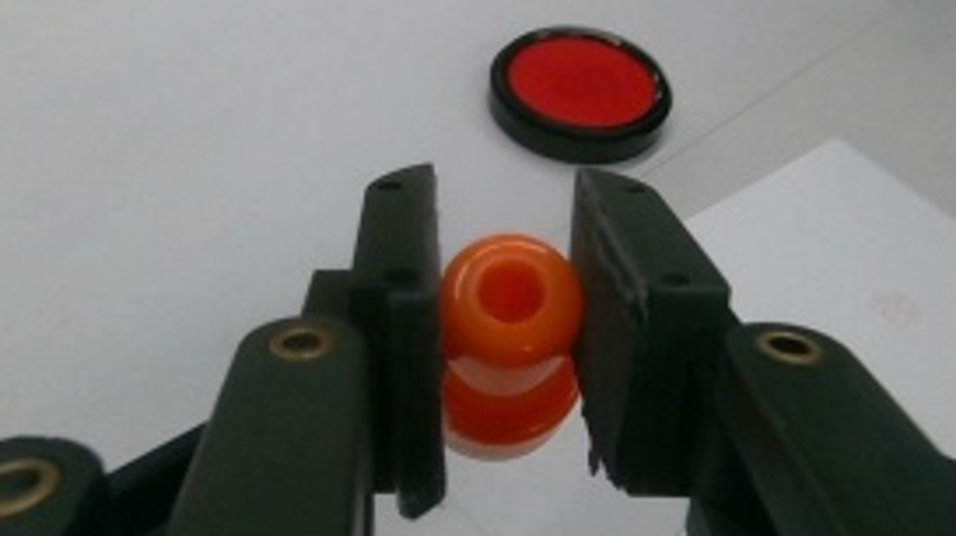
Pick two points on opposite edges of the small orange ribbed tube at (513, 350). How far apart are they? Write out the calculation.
True span ≈ 3.1 cm
Edges: (513, 236), (513, 453)
Span in pixels = 453 − 236 = 217 px
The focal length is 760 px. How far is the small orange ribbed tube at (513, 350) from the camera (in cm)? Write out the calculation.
Depth = focal length × true span ÷ span in pixels = 760 × 3.1 ÷ 217 = 10.9 cm
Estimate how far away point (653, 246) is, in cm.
9.2
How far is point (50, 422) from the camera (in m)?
0.197
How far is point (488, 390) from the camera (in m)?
0.106
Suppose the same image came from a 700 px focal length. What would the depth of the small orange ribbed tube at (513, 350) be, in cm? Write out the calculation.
Depth = focal length × true span ÷ span in pixels = 700 × 3.1 ÷ 217 = 10.0 cm
